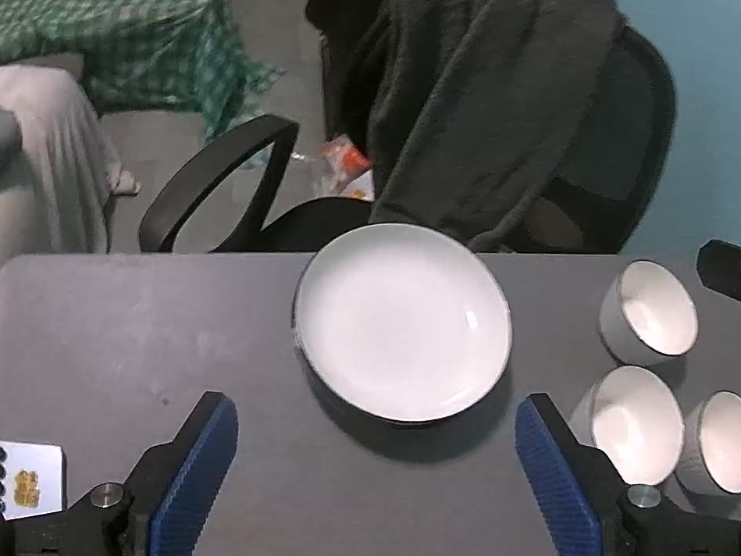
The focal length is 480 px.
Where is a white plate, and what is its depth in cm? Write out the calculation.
Pixel: (402, 325)
Endpoints: (302, 275), (504, 372)
Span in pixels = sqrt((504 - 302)^2 + (372 - 275)^2) = 224 px
Physical span ≈ 17.3 cm
Distance = focal length * physical span / span in pixels = 480 * 17.3 / 224 = 37.1 cm
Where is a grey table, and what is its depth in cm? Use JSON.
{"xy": [127, 340], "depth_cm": 34.7}
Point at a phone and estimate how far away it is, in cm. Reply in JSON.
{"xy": [26, 481], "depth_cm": 26.3}
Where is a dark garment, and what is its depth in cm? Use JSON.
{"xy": [502, 83], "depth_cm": 52.9}
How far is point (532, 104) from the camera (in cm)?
53.0
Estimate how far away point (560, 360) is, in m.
0.419
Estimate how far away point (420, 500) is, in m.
0.331
